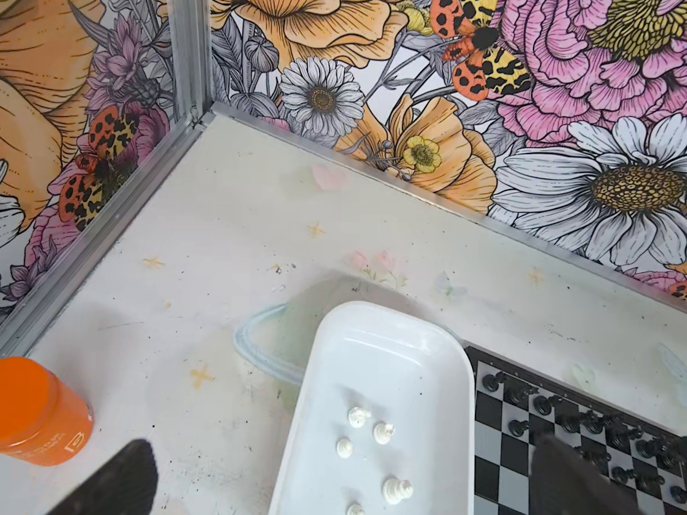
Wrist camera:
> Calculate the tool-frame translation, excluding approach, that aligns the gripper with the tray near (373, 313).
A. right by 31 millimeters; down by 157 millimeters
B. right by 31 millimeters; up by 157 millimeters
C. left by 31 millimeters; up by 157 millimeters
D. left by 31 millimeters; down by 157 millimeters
A
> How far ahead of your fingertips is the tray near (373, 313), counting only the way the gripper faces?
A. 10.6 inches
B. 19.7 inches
A
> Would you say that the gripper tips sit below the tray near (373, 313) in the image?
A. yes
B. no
A
